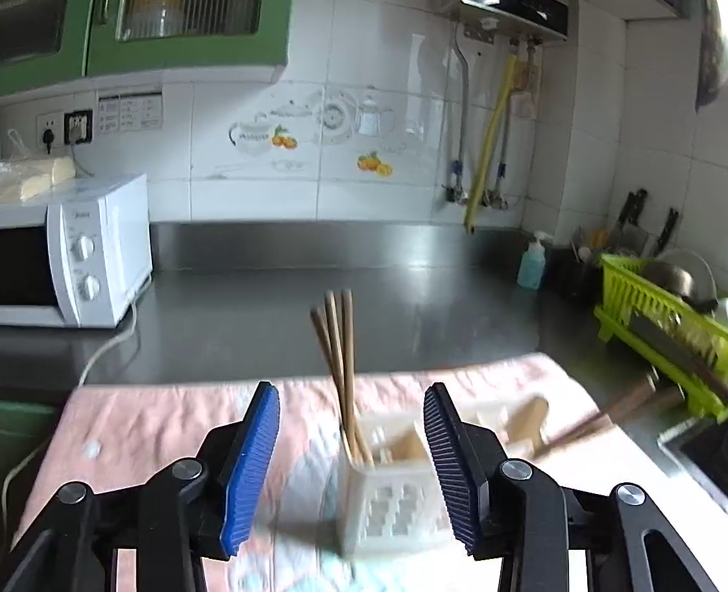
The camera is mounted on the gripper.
Who is nearer to the camera, the surface at (166, 219) or the surface at (370, 443)?
A: the surface at (166, 219)
B: the surface at (370, 443)
Answer: B: the surface at (370, 443)
Guess how far the surface at (172, 487) is from the lens.
A: 7 cm
B: 5 cm
C: 3 cm
Answer: A: 7 cm
how much behind the surface at (511, 36) is the surface at (546, 218)
A: 38 cm
B: 20 cm
Answer: B: 20 cm
What's the distance from my viewpoint to the surface at (362, 178)?
A: 23 cm
B: 104 cm
C: 11 cm
D: 49 cm
Answer: B: 104 cm
